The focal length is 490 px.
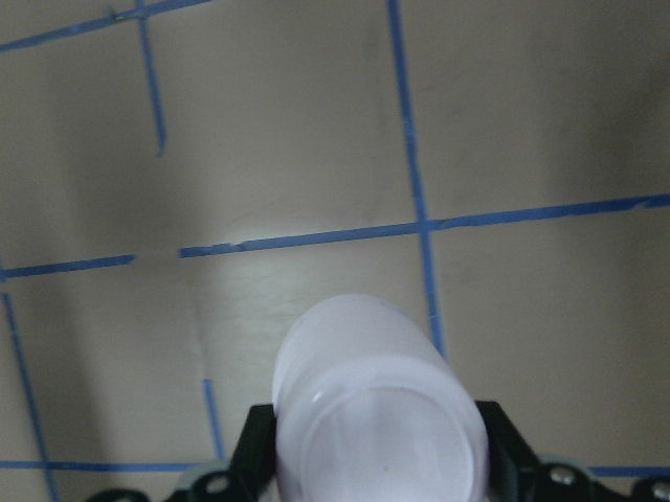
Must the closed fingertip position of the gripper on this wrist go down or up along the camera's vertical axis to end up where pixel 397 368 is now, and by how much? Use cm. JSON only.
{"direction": "up", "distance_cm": 2.7}

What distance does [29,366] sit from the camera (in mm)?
568

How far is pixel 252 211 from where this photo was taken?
0.474m

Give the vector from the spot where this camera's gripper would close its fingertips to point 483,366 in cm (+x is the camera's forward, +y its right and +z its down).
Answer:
(28.5, 12.1, 4.8)

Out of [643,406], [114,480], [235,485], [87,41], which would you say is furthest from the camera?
[114,480]

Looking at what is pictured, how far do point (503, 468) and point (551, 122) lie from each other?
344 millimetres

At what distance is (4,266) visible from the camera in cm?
55.4

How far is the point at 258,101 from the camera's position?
457 millimetres

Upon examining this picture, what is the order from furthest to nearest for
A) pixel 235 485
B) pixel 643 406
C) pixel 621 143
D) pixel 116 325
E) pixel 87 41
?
pixel 116 325, pixel 87 41, pixel 643 406, pixel 621 143, pixel 235 485

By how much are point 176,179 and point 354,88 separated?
7.81 inches

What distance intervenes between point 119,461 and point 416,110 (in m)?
0.504

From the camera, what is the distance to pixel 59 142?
1.682 ft

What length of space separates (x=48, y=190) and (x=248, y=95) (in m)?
0.251

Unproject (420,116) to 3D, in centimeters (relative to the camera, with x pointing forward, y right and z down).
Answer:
(42.5, 7.3, -11.8)

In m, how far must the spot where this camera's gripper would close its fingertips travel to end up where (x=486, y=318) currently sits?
0.303

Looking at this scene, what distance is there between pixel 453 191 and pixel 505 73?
105 mm

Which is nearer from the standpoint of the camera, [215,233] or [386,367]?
[386,367]

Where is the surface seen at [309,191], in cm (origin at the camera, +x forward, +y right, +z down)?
(45.8, -2.6, -5.6)

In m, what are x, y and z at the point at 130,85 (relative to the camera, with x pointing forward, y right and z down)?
(0.484, -0.206, -0.165)

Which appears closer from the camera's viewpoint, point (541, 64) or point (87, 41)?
point (541, 64)

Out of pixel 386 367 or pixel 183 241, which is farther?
pixel 183 241

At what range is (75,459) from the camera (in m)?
0.574

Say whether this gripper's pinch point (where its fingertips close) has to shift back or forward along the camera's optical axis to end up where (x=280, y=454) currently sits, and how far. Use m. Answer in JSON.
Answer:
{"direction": "back", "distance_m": 0.032}

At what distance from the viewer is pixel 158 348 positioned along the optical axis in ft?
1.714

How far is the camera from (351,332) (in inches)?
6.07

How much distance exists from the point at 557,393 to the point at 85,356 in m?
0.493

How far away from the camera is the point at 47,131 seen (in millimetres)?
514
